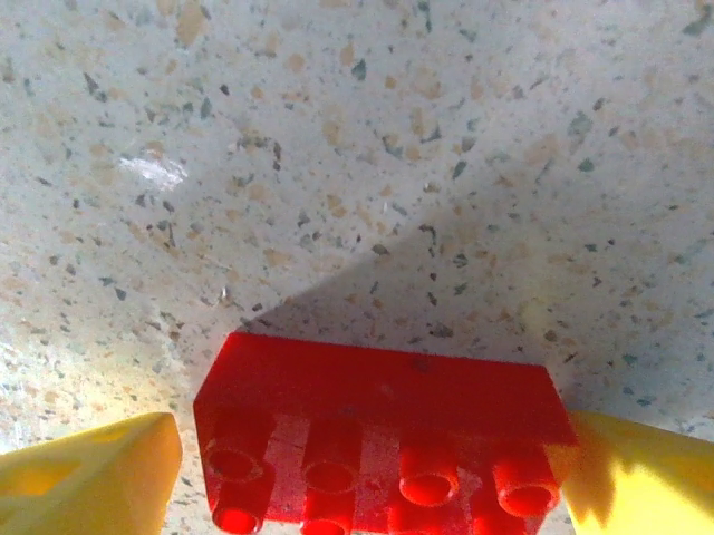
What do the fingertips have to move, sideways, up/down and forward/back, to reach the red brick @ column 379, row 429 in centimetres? 0 right; 2 up; 2 back
